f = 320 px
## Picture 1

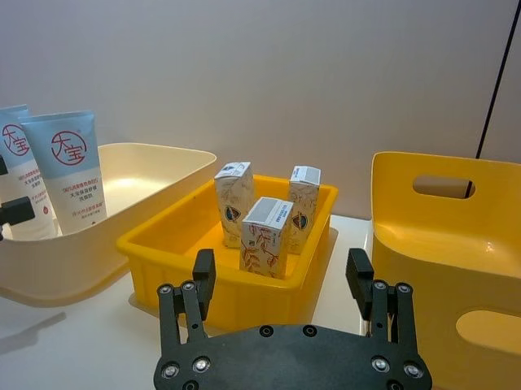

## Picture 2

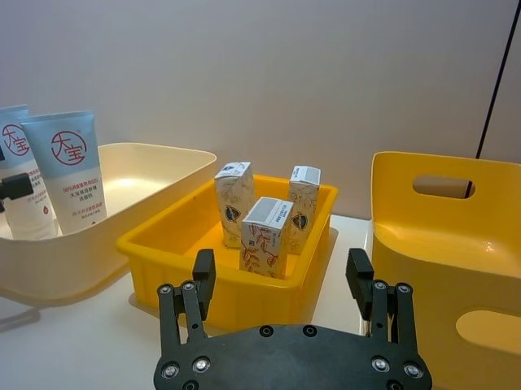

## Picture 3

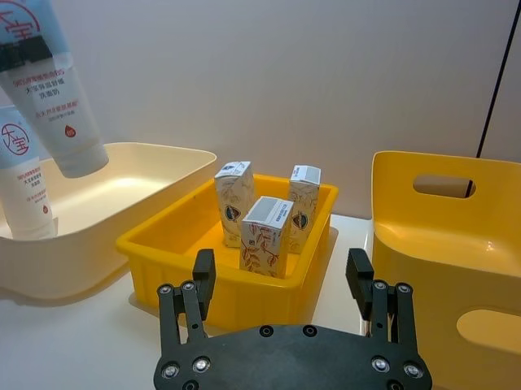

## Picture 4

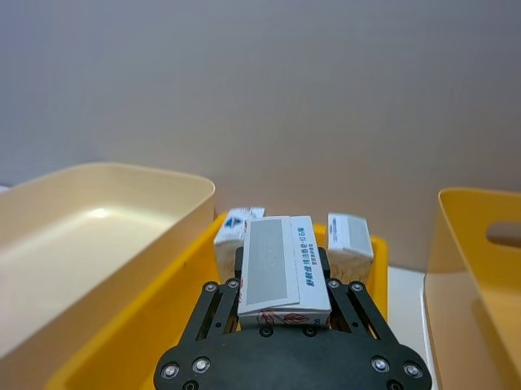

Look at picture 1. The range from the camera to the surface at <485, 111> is 0.409 meters.
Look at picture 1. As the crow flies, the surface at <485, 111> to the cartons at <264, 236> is 0.349 meters.
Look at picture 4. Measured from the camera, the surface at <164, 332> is 0.264 meters away.
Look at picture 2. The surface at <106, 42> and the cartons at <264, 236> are 0.522 meters apart.
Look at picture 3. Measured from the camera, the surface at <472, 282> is 0.189 meters away.
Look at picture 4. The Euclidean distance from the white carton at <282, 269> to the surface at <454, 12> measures 0.295 meters.
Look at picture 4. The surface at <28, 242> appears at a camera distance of 0.422 meters.
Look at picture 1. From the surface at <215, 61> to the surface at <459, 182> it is 0.411 meters.
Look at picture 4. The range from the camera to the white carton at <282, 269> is 0.140 meters.
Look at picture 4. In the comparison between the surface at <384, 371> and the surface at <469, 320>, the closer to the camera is the surface at <384, 371>.
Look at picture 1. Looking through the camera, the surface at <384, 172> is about 0.457 meters away.
